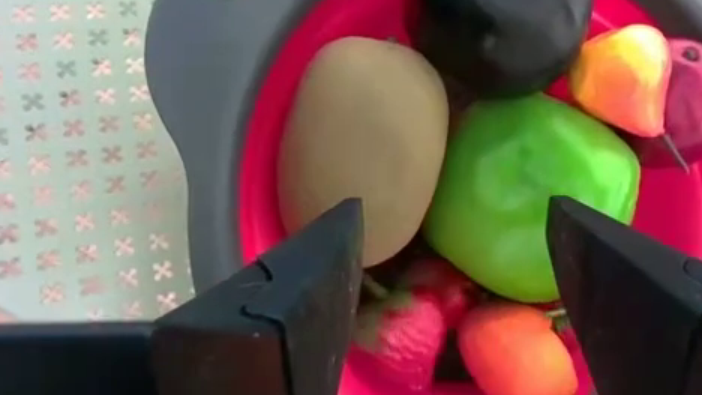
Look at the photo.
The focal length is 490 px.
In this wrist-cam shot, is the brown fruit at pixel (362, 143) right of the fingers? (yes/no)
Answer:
No.
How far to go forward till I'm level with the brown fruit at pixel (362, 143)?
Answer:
1.2in.
